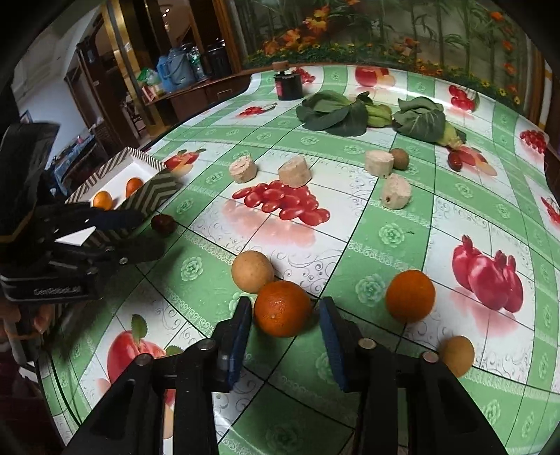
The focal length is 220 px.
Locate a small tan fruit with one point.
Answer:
(457, 355)

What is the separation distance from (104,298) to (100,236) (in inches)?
2.64

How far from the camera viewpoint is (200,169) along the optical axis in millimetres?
250

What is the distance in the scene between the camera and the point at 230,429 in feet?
0.29

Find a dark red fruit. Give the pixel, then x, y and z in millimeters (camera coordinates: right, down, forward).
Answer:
[455, 160], at (204, -104, 176)

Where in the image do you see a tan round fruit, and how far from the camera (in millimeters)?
[253, 271], 127 millimeters

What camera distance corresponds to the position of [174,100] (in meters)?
1.21

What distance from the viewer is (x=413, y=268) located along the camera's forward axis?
0.427 ft

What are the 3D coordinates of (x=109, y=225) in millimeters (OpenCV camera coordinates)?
(-164, -22, 156)

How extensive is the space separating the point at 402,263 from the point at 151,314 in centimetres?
19.0

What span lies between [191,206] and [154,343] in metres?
0.14

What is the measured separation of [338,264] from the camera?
0.468 ft

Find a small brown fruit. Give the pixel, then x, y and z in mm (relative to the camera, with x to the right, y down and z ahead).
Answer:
(400, 158), at (117, -89, 176)

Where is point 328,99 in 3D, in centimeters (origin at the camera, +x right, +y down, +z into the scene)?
(6.8, -21.5, 25.2)

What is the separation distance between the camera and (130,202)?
0.19 meters

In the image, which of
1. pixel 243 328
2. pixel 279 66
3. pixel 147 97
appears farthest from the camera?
pixel 147 97

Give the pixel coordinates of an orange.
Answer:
(282, 308)

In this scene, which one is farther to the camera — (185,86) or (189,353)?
(185,86)

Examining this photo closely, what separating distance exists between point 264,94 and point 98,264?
54.2 cm

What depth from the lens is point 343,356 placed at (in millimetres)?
73

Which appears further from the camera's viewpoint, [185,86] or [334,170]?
[185,86]

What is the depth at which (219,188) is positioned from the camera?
216 millimetres
